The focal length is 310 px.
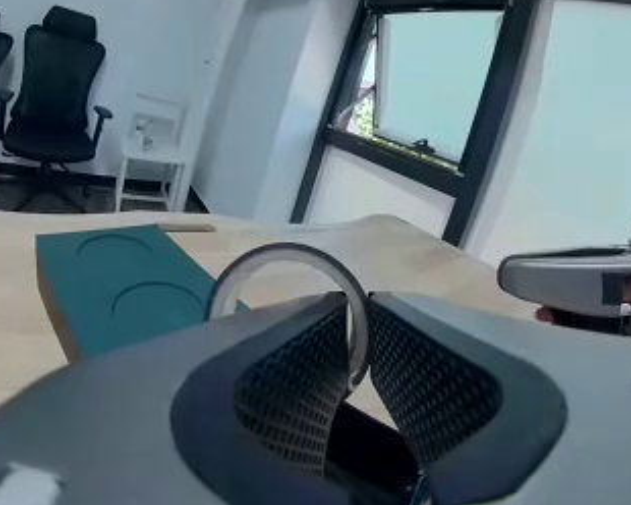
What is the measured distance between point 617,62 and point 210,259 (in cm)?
135.5

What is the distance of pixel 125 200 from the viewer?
204.7 centimetres

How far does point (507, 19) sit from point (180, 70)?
2185mm

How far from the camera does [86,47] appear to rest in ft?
4.741

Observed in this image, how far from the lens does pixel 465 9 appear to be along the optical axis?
93.4 centimetres

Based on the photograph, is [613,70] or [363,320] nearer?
[363,320]

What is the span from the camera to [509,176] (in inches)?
39.96

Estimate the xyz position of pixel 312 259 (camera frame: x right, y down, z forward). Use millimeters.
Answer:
(-1, 3, 109)

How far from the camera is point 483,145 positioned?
974 millimetres

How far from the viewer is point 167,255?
356 millimetres

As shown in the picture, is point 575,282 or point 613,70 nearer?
point 575,282

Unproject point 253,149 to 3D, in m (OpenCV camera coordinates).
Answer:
(-0.371, -0.573, 1.706)

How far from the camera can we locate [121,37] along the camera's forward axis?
159.6 centimetres

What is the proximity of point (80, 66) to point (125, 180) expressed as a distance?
88.6 centimetres

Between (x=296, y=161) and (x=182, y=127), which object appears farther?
(x=182, y=127)

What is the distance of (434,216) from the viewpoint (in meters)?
1.262

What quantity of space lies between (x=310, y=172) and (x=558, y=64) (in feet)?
4.494

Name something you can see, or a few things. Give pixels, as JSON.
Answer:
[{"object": "thin silvery ring", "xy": [285, 251]}]
